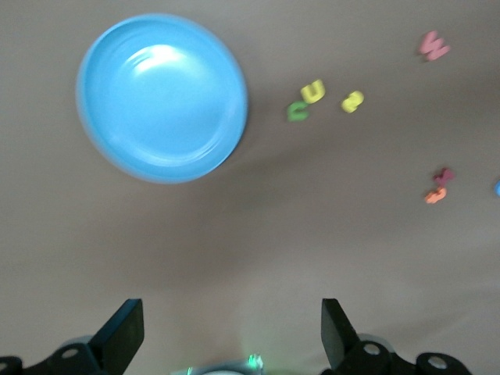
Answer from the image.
fingertip-to-blue plate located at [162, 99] displacement: Left 0.10 m / up 0.16 m / forward 0.23 m.
